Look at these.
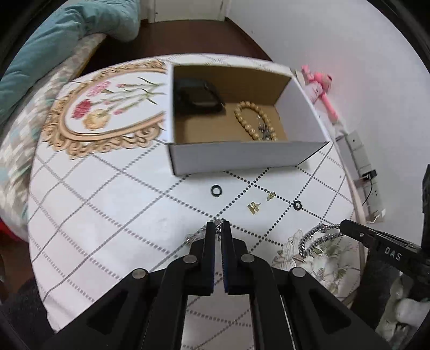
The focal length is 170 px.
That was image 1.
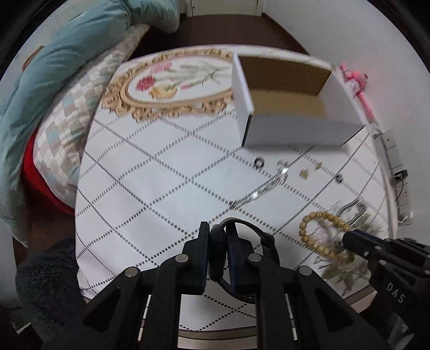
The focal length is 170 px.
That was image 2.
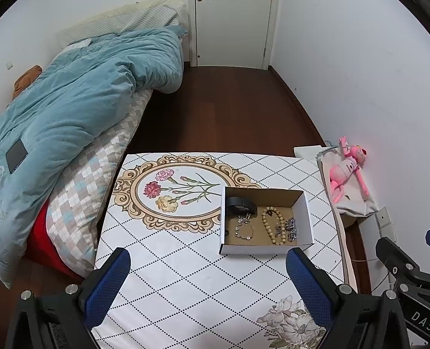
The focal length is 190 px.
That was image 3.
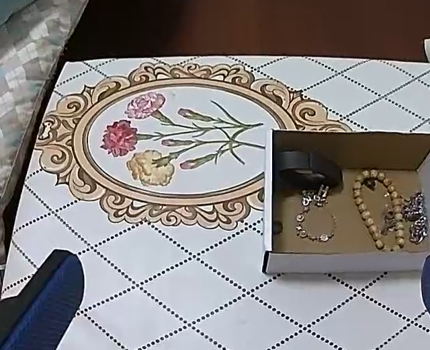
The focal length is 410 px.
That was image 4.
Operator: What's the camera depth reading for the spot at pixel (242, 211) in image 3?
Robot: 408 mm.
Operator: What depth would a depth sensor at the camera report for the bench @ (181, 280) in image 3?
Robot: 322 mm.
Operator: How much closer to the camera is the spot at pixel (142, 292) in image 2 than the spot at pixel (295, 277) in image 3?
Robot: 28 mm.
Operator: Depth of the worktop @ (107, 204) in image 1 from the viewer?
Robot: 164 mm.
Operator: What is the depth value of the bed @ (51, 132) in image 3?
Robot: 344 mm.
